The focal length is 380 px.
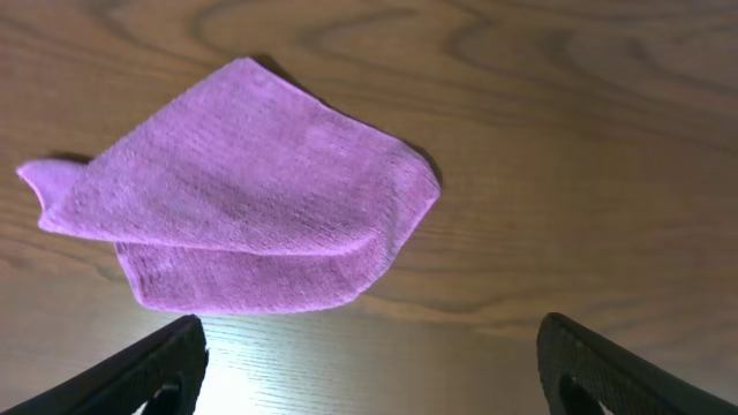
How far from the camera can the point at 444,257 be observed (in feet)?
1.119

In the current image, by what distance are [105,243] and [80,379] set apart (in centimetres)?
34.0

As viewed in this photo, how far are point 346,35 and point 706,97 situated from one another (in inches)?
13.27

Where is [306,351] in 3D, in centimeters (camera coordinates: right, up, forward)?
(-5.4, -13.3, 34.1)

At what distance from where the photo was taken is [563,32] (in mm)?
344

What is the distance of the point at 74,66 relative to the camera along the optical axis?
34.8 cm

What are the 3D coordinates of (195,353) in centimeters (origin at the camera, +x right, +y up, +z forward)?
(-4.2, -3.6, 9.1)

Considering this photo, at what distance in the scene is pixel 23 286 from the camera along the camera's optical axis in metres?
0.345

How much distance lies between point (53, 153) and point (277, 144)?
0.212 m

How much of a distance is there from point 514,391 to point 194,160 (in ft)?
1.181

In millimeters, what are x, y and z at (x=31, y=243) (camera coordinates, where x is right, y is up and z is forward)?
(-311, -35, 345)

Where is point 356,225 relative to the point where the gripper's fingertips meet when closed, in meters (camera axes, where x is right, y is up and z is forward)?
(-0.008, 0.017, 0.244)

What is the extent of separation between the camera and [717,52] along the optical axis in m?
0.343

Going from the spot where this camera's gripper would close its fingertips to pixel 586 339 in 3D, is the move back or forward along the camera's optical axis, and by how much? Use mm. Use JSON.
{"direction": "back", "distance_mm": 17}

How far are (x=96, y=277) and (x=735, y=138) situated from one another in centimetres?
60.3

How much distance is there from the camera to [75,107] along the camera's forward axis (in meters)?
0.347

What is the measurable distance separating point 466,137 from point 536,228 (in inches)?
4.14

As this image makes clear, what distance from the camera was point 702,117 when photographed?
34.2cm

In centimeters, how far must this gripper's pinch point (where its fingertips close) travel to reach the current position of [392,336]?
26.1

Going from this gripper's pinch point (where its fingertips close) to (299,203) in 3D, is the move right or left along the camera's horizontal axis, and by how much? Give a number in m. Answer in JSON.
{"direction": "left", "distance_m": 0.060}

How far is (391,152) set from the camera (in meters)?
0.338

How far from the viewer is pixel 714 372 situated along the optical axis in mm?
338
